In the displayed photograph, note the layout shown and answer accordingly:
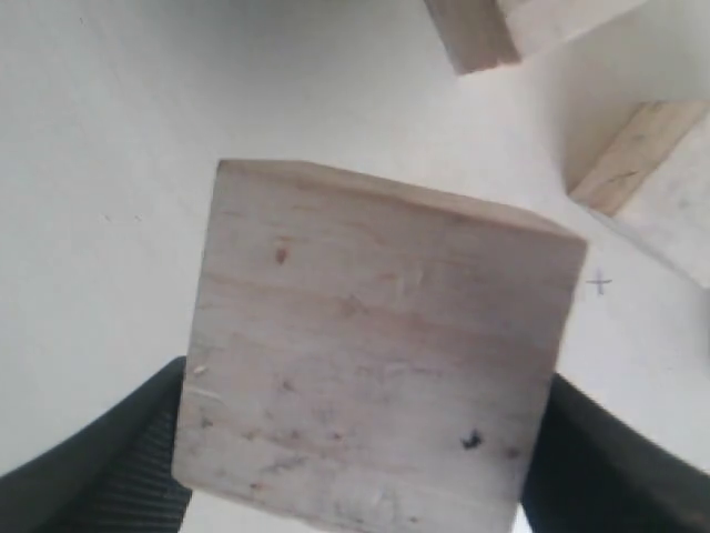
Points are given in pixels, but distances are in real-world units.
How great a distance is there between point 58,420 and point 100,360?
36 millimetres

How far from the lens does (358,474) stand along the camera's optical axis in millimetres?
89

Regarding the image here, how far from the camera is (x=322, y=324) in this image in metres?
0.087

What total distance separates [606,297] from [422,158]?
89 millimetres

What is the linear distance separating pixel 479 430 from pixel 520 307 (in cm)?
2.1

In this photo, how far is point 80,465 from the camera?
7.5cm

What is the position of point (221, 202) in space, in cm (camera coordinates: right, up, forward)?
(-2.1, 0.6, 8.7)

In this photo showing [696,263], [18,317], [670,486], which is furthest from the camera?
[18,317]

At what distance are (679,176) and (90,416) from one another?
23.7 cm

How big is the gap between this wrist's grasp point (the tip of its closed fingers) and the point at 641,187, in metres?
0.104

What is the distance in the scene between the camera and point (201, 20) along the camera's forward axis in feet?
0.623

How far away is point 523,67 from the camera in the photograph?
0.191m

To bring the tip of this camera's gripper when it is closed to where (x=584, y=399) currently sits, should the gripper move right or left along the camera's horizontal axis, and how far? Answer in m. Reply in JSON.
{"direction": "right", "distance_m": 0.040}

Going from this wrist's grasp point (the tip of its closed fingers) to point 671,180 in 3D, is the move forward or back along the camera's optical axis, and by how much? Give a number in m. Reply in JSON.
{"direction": "forward", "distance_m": 0.038}

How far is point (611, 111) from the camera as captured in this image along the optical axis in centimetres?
19.4

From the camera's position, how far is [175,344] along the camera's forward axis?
0.733ft

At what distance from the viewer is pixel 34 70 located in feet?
0.645

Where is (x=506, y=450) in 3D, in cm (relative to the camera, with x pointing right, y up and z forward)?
(2.4, -3.2, 8.6)

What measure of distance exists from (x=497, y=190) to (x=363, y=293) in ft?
0.427

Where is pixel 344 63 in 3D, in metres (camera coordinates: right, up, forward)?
(-0.003, 0.063, 0.192)

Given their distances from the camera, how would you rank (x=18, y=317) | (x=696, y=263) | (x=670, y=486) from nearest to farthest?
(x=670, y=486) → (x=696, y=263) → (x=18, y=317)

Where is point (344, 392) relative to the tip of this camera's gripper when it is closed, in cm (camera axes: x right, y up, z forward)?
(-0.3, 1.0, -3.2)

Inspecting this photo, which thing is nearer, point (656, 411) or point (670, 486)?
point (670, 486)

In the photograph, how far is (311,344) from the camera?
0.288ft

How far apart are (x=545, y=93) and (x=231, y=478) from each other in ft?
0.533

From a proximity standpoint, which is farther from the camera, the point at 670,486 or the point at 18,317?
the point at 18,317

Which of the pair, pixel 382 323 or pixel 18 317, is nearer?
pixel 382 323
